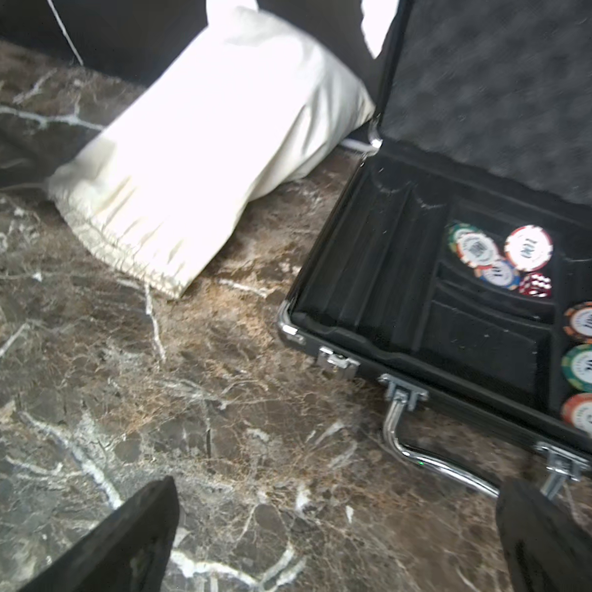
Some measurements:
Please report the left/right offset of the bag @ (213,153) from the gripper. Give it in centimeters. Use signs: + is right. -> -10.3
Please report the left/right offset of the open black case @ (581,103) from the gripper. Give it in centimeters. Positive means right. -> +19.6
Question for the scene: gripper goes 33 centimetres ahead in its facing direction — is the bag still beyond it? -> nope
In the direction the gripper is pointing, how far off is the open black case in centimeters? -> 24.3
